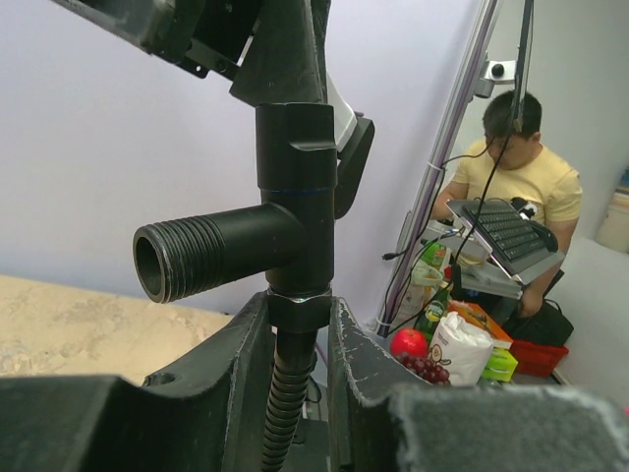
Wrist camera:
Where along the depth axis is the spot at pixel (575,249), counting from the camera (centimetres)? Approximately 254.7cm.
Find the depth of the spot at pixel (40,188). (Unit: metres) 0.781m.
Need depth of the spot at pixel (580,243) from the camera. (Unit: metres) Approximately 2.525m.
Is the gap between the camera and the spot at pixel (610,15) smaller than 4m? Yes
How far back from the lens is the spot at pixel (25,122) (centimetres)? I'd estimate 73.8cm.
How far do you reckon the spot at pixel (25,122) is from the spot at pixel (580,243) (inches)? Looks like 115.3in.
